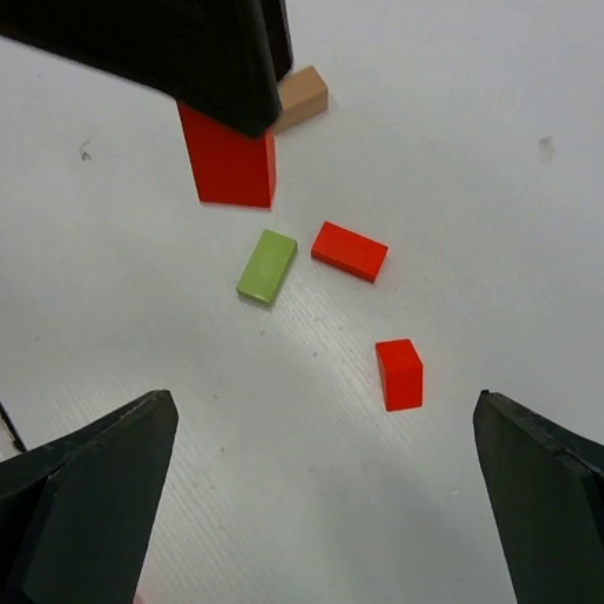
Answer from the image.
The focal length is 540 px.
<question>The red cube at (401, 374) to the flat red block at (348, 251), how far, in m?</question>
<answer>0.095 m</answer>
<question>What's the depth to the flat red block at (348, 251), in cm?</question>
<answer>38.1 cm</answer>
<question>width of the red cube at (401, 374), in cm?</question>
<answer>2.8 cm</answer>
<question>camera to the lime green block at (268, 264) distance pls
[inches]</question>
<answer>14.9 in</answer>
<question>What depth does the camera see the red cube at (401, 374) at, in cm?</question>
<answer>35.2 cm</answer>
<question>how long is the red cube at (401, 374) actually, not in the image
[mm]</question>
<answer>47 mm</answer>
